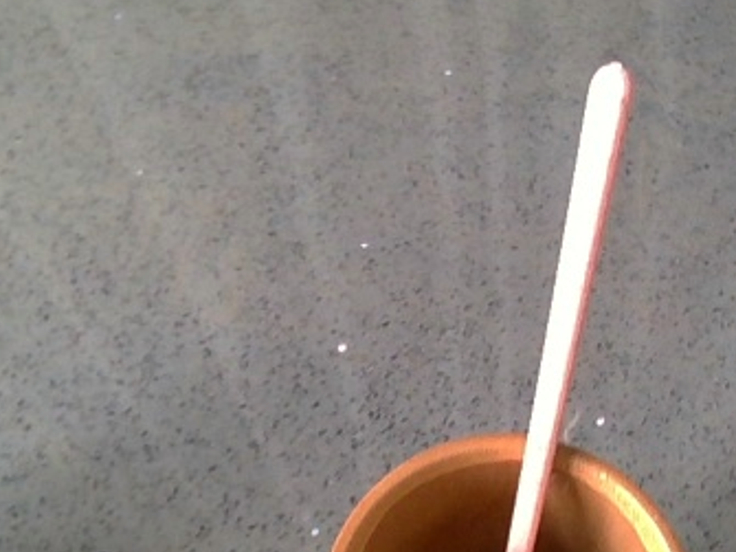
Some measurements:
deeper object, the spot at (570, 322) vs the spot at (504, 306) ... The spot at (504, 306).
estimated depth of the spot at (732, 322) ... 359 millimetres.
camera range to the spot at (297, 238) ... 413 millimetres.
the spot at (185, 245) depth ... 419 millimetres.
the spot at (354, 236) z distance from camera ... 410 millimetres.
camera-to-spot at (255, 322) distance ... 388 millimetres.
